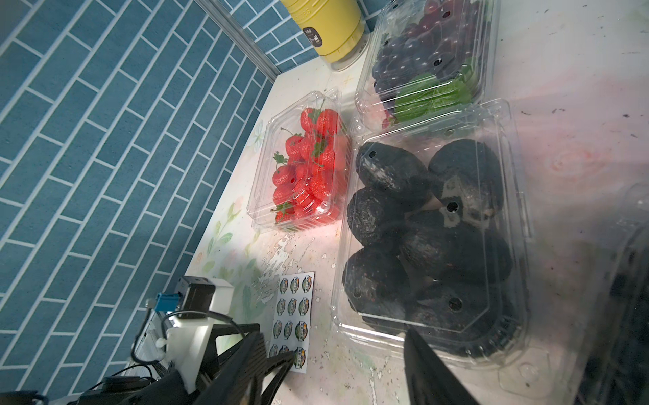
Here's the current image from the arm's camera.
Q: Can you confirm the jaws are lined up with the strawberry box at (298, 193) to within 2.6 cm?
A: No
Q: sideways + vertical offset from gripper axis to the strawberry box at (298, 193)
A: Left by 4.3 cm, down by 3.6 cm
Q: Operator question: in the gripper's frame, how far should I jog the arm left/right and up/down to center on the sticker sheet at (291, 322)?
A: Left by 5.3 cm, down by 19.5 cm
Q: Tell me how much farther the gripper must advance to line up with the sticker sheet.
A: ~16.3 cm
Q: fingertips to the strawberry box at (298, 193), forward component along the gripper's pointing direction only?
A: ~23.2 cm
